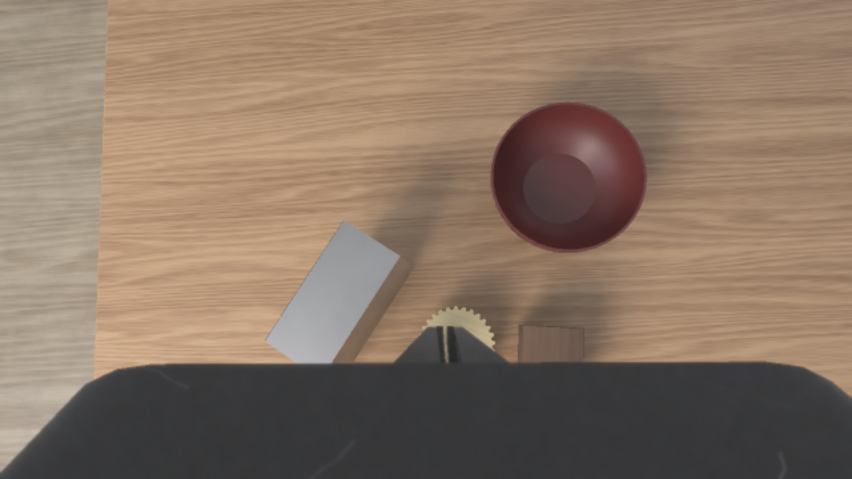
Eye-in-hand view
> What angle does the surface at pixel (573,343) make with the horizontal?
around 0 degrees
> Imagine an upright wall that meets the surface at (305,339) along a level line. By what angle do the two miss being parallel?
around 90 degrees
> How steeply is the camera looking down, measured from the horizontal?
around 81 degrees
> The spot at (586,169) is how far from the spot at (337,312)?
around 17 cm
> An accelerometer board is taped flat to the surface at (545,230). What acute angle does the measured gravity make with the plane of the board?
around 53 degrees
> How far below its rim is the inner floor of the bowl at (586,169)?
around 3 cm
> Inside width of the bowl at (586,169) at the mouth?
around 8 cm
